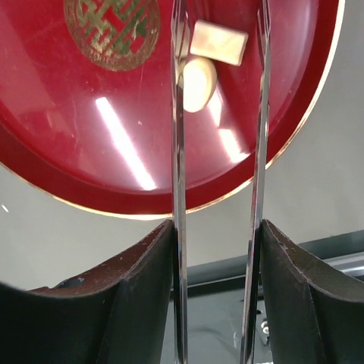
Is my end effector aligned on the square cream chocolate at pixel (218, 42) inside 1.1 inches? Return a boolean.

False

From the fingertips, how far forward (along the gripper axis) is the red plate at pixel (73, 151)?

4.3 inches

Is the round chocolate at pixel (198, 83) located at the right of the gripper, in this picture? Return a boolean.

False

Compute the distance along the gripper's forward axis from the finger tips to the square cream chocolate at pixel (218, 42).

4.6 inches

My fingers vs the red plate at pixel (73, 151): how far apart, left to right?

Left 5.1 inches

